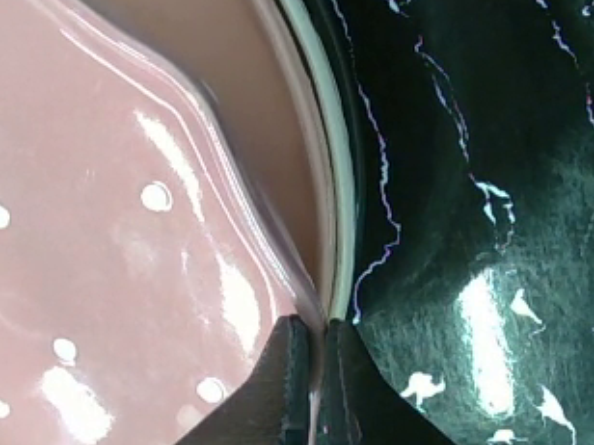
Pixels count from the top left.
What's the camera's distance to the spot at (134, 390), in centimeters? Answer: 17.9 centimeters
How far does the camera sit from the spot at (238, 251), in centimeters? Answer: 14.9 centimeters
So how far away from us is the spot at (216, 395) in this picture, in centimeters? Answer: 16.9 centimeters
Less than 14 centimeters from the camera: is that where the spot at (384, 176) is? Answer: No
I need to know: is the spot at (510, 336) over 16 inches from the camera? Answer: No
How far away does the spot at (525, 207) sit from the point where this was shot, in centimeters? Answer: 20.4 centimeters
